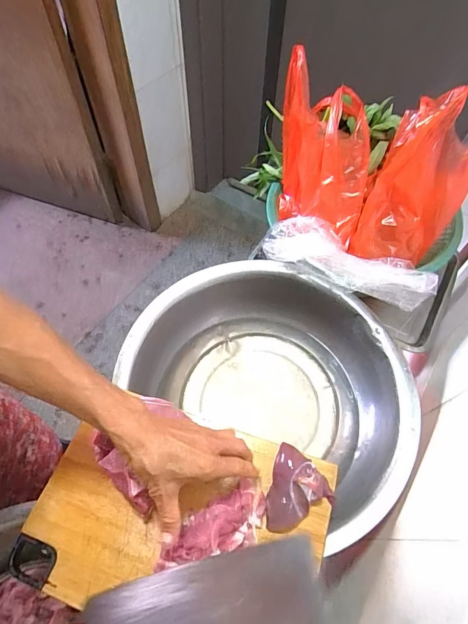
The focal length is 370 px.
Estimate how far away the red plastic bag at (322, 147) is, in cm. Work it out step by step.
Endpoints: (298, 44), (346, 248)
Real span ≈ 36.4 cm
Span in the image = √((346 - 298)² + (248 - 44)²) = 210 px
Distance from the camera = focal length × real span / span in the image = 370 × 36.4 / 210 = 64.1 cm
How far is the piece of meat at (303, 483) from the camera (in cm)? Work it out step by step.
Endpoints: (285, 443), (285, 533)
Real span ≈ 10.5 cm
Span in the image = 533 - 443 = 90 px
Distance from the camera = focal length × real span / span in the image = 370 × 10.5 / 90 = 43.2 cm
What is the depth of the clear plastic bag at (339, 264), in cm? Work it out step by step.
Endpoints: (271, 228), (434, 295)
Real span ≈ 29.6 cm
Span in the image = √((434 - 271)² + (295 - 228)²) = 176 px
Distance from the camera = focal length × real span / span in the image = 370 × 29.6 / 176 = 62.2 cm
